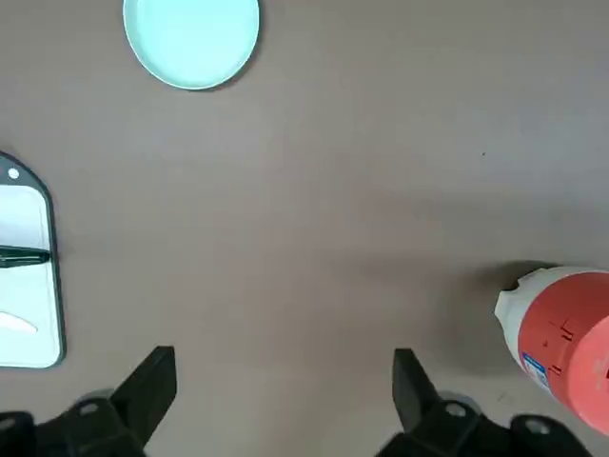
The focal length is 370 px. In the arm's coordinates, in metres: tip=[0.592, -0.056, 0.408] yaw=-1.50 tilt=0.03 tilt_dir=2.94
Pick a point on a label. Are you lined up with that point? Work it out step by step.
Label: at (536, 370)
Where the gripper would land: (307, 224)
Error right in the picture ≈ 0.289 m
Error up in the picture ≈ -0.170 m
Picture right, in the arm's axes = (cos(yaw), sin(yaw)) = (cos(-1.50), sin(-1.50)) = (0.071, -0.997)
Picture up, in the arm's axes = (-sin(yaw), cos(yaw)) = (0.997, 0.071)
Move = error right × picture right + error up × picture up = 0.289 × (0.071, -0.997) + (-0.170) × (0.997, 0.071) = (-0.149, -0.300) m
New position = tip + move = (0.592, -0.056) + (-0.149, -0.300) = (0.443, -0.356) m
Distance to move = √((-0.149)² + (-0.300)²) = 0.335 m
Lined up (within 0.02 m)? 0.335 ≥ 0.02, so no
